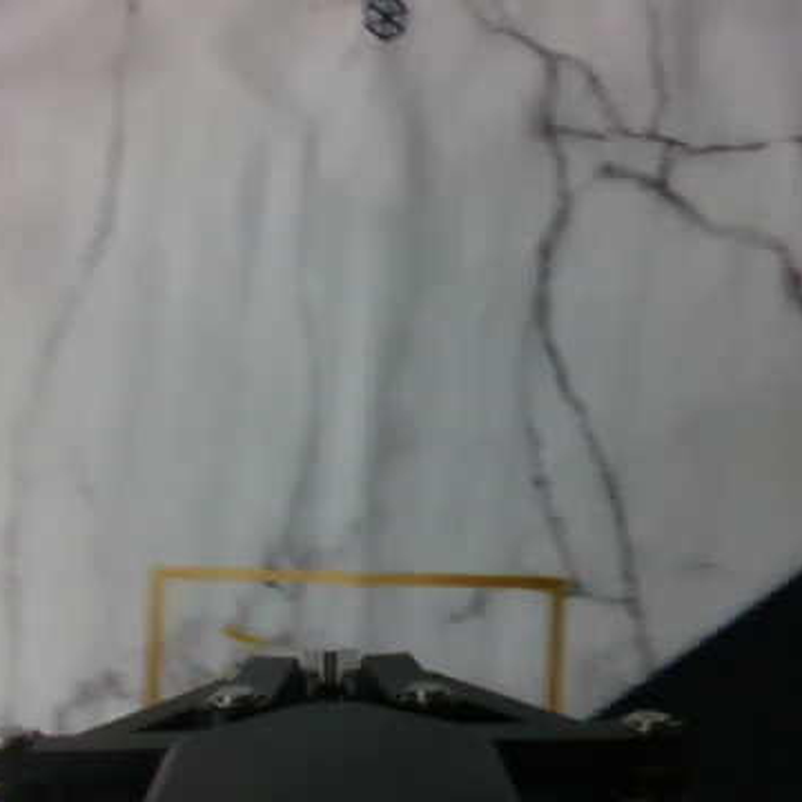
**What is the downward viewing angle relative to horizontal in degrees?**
84°.

